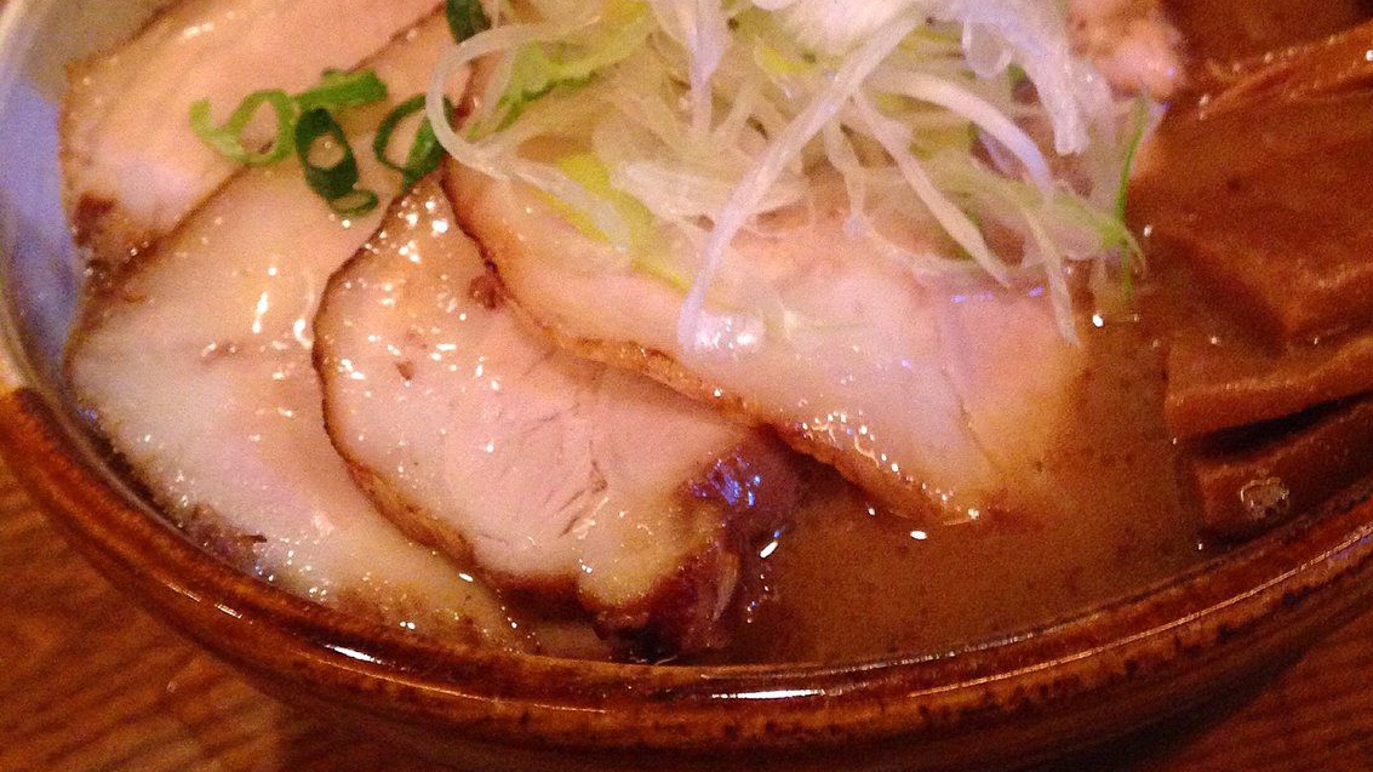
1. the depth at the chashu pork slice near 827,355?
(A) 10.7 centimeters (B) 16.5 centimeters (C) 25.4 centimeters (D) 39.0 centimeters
C
